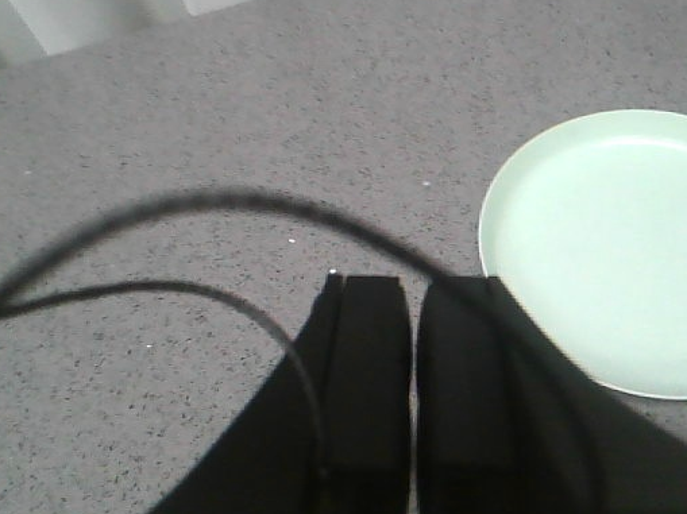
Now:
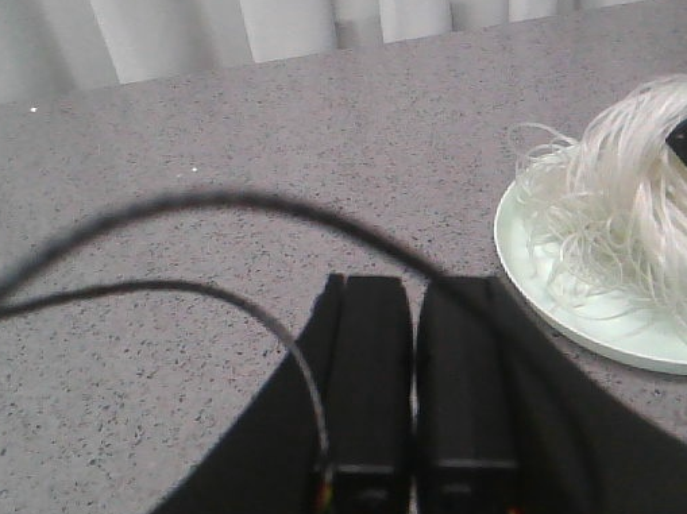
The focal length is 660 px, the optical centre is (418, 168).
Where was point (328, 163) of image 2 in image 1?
[295, 156]
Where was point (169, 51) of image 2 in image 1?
[92, 12]
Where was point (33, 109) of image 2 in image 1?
out of view
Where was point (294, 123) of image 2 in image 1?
[250, 102]
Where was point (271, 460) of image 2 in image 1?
on the gripper
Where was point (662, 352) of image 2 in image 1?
[647, 370]
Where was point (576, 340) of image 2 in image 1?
hidden
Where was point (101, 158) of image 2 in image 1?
[51, 164]
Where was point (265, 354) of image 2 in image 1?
hidden
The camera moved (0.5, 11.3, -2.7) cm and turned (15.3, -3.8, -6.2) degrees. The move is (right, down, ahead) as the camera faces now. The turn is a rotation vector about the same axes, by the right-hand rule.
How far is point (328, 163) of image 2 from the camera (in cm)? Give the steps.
Match in image 1: (295, 156)
Lens distortion: small
With the camera's turn undone = (295, 156) rotated by (-15.3, 3.8, 6.2) degrees = (329, 323)
Disparity in y = 323 - 163 = 160 px
Pixels from centre = 323 - 168 = 155 px
Depth = (focal length * move down - pixels from centre * move ahead) / disparity = (660 * 11.3 - 155 * (-2.7)) / 160 = (7458 - (-418.5)) / 160 = 7876.5 / 160 = 49.2 cm
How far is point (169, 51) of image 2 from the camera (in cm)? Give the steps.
Match in image 1: (92, 12)
Lens distortion: small
With the camera's turn undone = (92, 12) rotated by (-15.3, 3.8, 6.2) degrees = (162, 163)
Disparity in y = 163 - 51 = 112 px
Pixels from centre = 163 - 168 = -5 px
Depth = (focal length * move down - pixels from centre * move ahead) / disparity = (660 * 11.3 - (-5) * (-2.7)) / 112 = (7458 - 13.5) / 112 = 7444.5 / 112 = 66.5 cm
